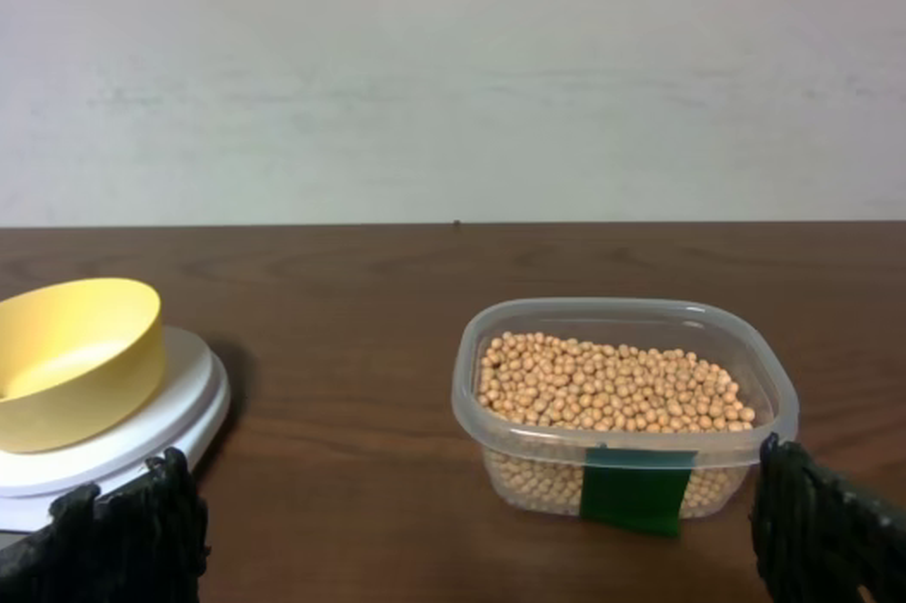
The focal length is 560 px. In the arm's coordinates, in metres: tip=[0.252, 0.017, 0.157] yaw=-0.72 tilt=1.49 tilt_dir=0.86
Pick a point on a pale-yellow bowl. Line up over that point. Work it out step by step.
Pale-yellow bowl: at (45, 366)
Spot straight below the gripper: below the picture
Gap right in the picture: about -0.267 m
Gap up in the picture: about 0.212 m
Picture right, in the arm's axes = (cos(yaw), sin(yaw)) = (cos(-0.72), sin(-0.72)) = (0.752, -0.659)
Picture up, in the arm's axes = (-sin(yaw), cos(yaw)) = (0.659, 0.752)
Move = gap right * picture right + gap up * picture up = -0.267 * (0.752, -0.659) + 0.212 * (0.659, 0.752) = (-0.061, 0.335) m
Goal = tip + move = (0.252, 0.017) + (-0.061, 0.335) = (0.191, 0.352) m
Distance to move = sqrt((-0.061)^2 + 0.335^2) = 0.341 m
Lined up before the move (within 0.02 m)? 0.341 >= 0.02, so no
